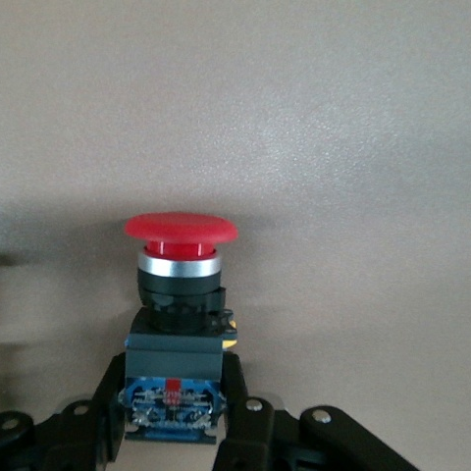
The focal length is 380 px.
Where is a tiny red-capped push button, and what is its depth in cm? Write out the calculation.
Position in the image: (175, 235)
Endpoints: (126, 233), (234, 239)
Apparent span = sqrt((234 - 126)**2 + (239 - 233)**2) = 108 px
True span ~ 3.8 cm
Depth = focal length * true span / apparent span = 380 * 3.8 / 108 = 13.4 cm
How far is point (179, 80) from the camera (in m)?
0.146
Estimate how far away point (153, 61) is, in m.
0.145
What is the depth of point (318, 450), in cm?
10.0
